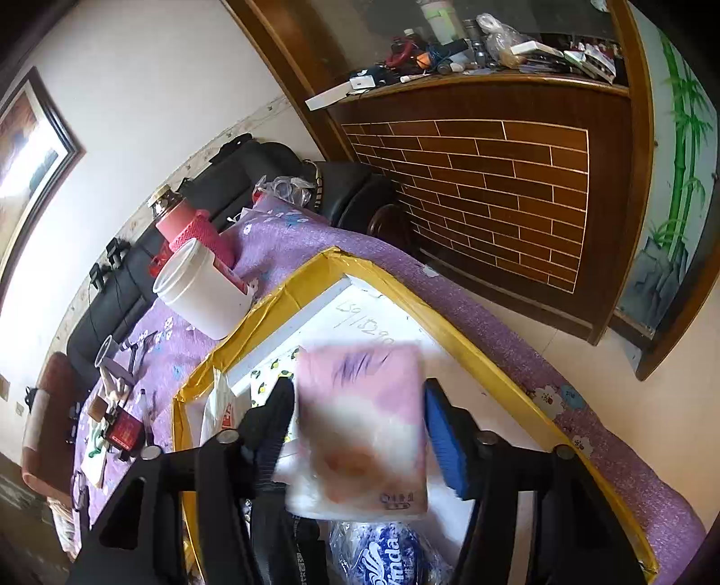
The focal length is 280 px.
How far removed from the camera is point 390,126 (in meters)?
0.737

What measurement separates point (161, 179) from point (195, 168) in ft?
0.702

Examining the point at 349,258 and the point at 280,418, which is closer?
the point at 280,418

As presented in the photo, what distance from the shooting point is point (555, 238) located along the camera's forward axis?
0.585 metres

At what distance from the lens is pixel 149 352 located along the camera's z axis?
0.411 metres

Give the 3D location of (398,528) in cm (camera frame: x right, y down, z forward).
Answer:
(2.1, 10.6, 10.3)

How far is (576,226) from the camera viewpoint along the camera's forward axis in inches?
19.71

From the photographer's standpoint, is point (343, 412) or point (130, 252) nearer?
point (343, 412)

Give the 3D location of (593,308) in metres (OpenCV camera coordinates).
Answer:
(0.733, -0.007, 0.616)

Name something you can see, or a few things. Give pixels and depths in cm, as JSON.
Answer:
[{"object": "pink tissue pack", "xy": [360, 427], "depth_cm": 9.4}]

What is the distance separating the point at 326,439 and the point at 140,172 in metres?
1.724

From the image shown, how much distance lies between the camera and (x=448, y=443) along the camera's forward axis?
7.8 centimetres

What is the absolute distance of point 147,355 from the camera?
16.07 inches

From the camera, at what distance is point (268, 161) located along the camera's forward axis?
1.209 metres

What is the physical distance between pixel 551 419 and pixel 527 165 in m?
0.623

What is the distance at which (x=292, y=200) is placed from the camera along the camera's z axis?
3.510 ft

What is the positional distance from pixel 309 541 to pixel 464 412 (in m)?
0.117

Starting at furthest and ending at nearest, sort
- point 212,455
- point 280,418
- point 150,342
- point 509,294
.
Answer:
point 509,294
point 150,342
point 280,418
point 212,455
